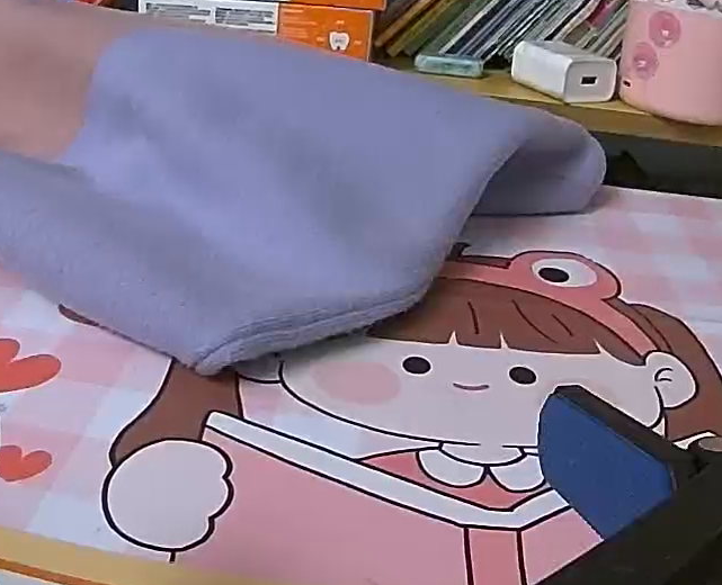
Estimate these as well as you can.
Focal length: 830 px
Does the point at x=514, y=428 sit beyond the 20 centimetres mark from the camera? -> yes
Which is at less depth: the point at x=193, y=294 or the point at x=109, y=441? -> the point at x=109, y=441
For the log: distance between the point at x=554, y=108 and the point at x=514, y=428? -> 27.0 centimetres
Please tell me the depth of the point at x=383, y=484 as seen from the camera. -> 23.1 centimetres
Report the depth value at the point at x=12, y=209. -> 29.1 centimetres
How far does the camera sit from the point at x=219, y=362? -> 25.8 centimetres
